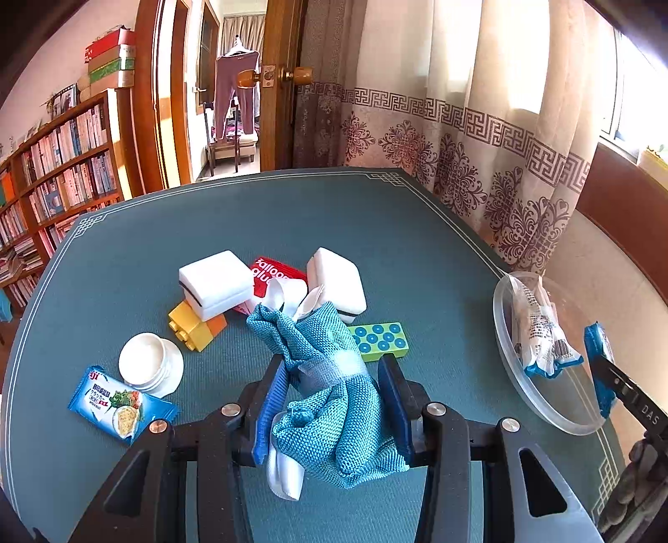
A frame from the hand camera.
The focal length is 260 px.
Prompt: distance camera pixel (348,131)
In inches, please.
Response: approx. 23.7 in

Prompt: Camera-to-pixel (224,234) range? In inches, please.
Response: approx. 12.5 in

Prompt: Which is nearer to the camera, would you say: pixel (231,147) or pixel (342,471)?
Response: pixel (342,471)

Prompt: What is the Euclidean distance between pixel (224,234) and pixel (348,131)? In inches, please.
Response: approx. 19.6 in

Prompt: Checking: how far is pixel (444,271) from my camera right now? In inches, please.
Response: approx. 12.3 in

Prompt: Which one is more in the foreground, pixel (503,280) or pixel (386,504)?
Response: pixel (386,504)

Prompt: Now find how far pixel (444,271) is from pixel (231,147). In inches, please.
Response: approx. 125.7 in

